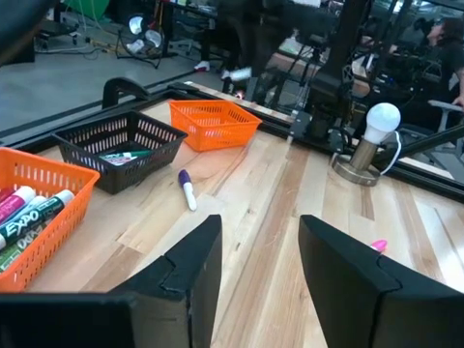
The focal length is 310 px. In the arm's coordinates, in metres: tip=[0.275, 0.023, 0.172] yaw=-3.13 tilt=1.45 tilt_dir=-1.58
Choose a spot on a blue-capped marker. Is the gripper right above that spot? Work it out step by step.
Blue-capped marker: at (185, 178)
Going straight down, the gripper lands: below the image
Gap right in the image ≈ -0.052 m
Gap up in the image ≈ 0.316 m
Image right, in the arm's axes = (cos(yaw), sin(yaw)) = (cos(-3.13), sin(-3.13)) = (-1.000, -0.012)
Image up, in the arm's axes = (-sin(yaw), cos(yaw)) = (0.012, -1.000)
Move = gap right × image right + gap up × image up = -0.052 × (-1.000, -0.012) + 0.316 × (0.012, -1.000) = (0.056, -0.315) m
New position = tip + move = (0.275, 0.023) + (0.056, -0.315) = (0.331, -0.292) m
Length of the move = √(0.056² + (-0.315)²) = 0.320 m
Lined up (within 0.02 m)? 0.320 ≥ 0.02, so no
